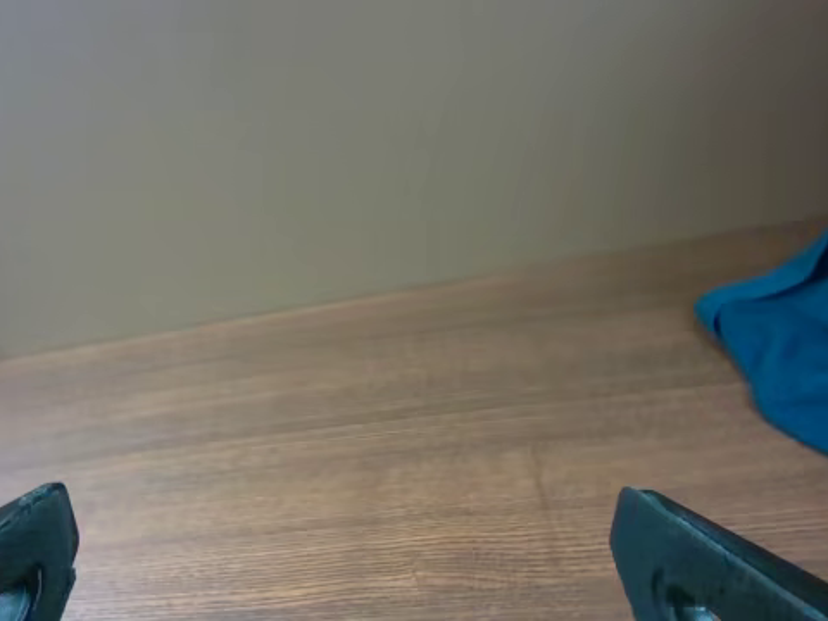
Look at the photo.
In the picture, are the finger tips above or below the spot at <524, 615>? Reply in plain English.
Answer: The finger tips appear above the spot at <524, 615> in the picture.
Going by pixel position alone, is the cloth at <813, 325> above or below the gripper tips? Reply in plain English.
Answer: The cloth at <813, 325> appears above the gripper tips in the camera image.
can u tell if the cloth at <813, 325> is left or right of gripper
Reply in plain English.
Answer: To line up with the cloth at <813, 325>, the gripper must shift right.
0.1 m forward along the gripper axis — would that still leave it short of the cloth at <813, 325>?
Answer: Yes.
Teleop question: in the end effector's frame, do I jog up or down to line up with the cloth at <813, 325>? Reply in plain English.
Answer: For pointing at the cloth at <813, 325>, the required vertical shift in the tool frame is down.
